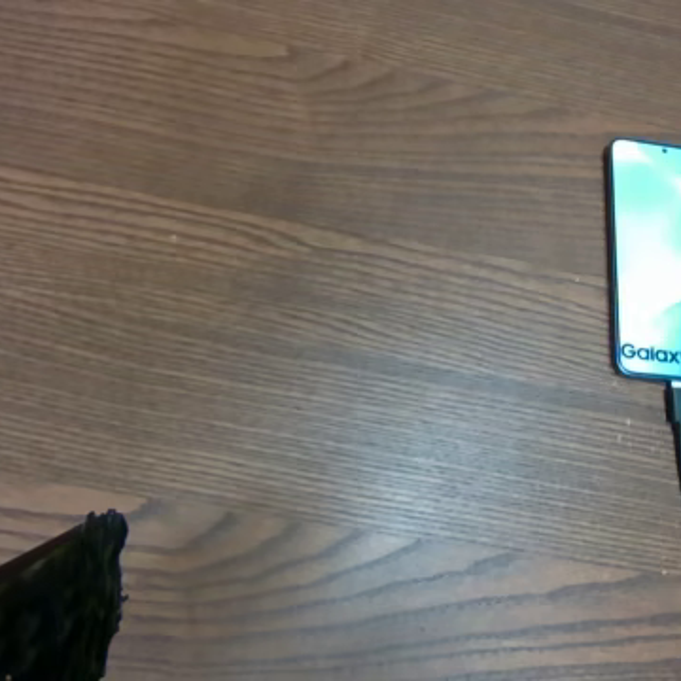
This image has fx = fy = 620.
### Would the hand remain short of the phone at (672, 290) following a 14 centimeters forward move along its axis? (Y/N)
Y

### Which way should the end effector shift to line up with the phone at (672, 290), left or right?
Right, no doubt.

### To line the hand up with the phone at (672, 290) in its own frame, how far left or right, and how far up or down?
Go 15.0 centimeters to the right and 6.1 centimeters down.

